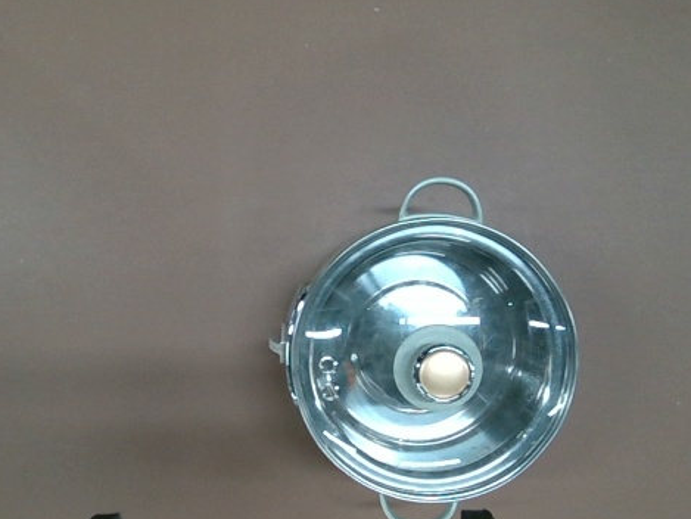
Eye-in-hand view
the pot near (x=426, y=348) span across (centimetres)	24.8
